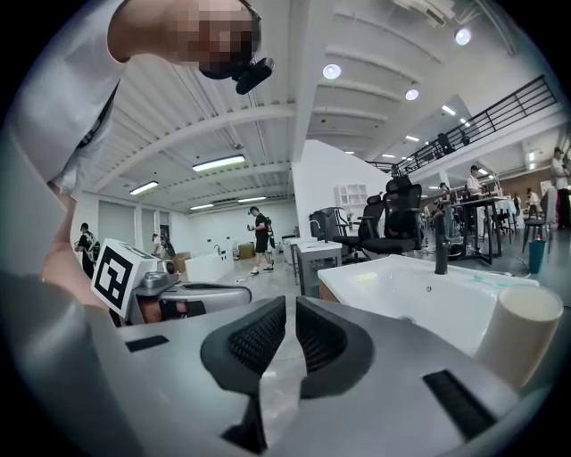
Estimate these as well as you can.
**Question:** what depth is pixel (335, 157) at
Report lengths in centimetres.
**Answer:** 407.1

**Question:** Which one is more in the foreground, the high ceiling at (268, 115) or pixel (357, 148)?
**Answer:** high ceiling at (268, 115)

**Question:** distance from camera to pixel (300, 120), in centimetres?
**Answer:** 179.1

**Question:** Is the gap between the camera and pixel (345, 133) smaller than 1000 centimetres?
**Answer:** Yes

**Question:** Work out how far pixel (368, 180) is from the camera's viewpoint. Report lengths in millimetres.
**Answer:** 4067

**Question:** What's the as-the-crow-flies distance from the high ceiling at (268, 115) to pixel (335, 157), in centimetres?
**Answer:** 307.5

